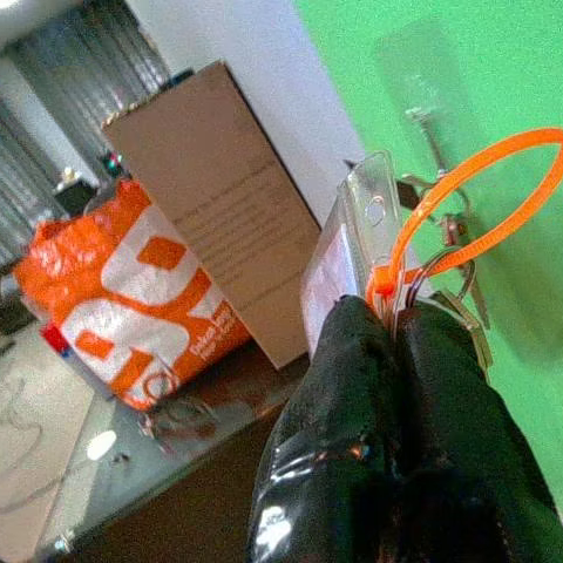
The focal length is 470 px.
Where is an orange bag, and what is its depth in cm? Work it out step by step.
Position in the image: (128, 293)
Opposite edges: (71, 221), (187, 380)
Size in the image = sqrt((187 - 71)^2 + (380 - 221)^2) = 197 px
Real size ≈ 30.3 cm
Distance = focal length * real size / size in the image = 470 * 30.3 / 197 = 72.3 cm
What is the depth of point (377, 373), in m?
0.070
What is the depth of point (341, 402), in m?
0.064
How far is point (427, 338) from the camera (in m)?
0.080
